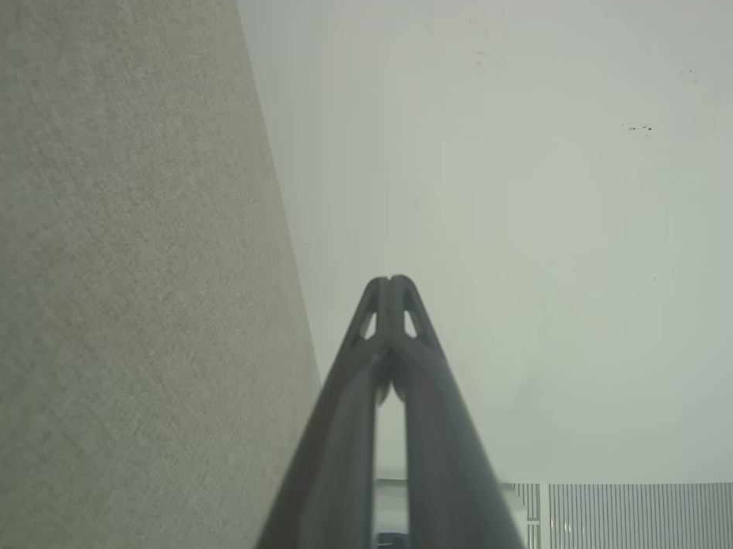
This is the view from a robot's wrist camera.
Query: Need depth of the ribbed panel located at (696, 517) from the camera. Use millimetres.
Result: Seen from the camera, the ribbed panel located at (696, 517) lies at a depth of 963 mm.
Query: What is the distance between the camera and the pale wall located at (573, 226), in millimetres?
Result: Measured from the camera, the pale wall located at (573, 226) is 632 mm away.
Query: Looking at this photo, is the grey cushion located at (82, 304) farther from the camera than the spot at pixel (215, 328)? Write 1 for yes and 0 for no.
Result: 0
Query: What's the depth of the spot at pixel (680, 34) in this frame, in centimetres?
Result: The spot at pixel (680, 34) sits 43.4 cm from the camera.
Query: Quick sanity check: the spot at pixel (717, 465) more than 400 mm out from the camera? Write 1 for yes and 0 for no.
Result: 1
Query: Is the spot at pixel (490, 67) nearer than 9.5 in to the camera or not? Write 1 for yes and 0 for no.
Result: 0
